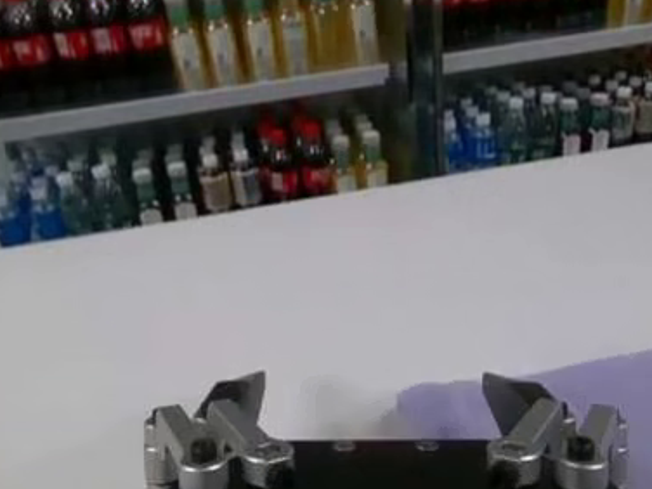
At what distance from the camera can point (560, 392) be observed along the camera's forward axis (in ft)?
0.803

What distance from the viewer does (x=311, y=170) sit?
4.079 feet

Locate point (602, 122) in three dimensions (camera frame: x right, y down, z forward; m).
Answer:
(0.655, -0.289, 1.326)

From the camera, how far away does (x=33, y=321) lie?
0.335m

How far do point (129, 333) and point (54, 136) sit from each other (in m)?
1.179

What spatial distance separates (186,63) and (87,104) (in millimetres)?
206

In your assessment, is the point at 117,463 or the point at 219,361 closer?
the point at 117,463

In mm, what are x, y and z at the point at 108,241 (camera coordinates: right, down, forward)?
(-157, -2, 413)

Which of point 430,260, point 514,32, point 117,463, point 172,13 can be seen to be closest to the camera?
point 117,463

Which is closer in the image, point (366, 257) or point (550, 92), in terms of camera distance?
point (366, 257)

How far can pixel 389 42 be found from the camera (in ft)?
3.722

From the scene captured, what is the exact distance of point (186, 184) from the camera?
120.8 cm

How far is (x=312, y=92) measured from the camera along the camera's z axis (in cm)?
116.2

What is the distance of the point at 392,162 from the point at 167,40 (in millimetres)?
545

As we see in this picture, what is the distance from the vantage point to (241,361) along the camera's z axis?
28.6 centimetres

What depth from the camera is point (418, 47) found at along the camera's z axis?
108.5 cm

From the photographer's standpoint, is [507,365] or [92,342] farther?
[92,342]

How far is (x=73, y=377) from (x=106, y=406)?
3.4cm

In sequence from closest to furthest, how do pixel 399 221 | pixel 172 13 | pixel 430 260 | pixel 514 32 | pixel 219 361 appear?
pixel 219 361 < pixel 430 260 < pixel 399 221 < pixel 172 13 < pixel 514 32

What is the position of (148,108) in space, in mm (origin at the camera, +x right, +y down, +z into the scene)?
(-340, -260, 1097)

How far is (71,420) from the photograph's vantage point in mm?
263

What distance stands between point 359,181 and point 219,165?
31.2 centimetres

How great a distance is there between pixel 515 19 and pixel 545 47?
9.1 centimetres
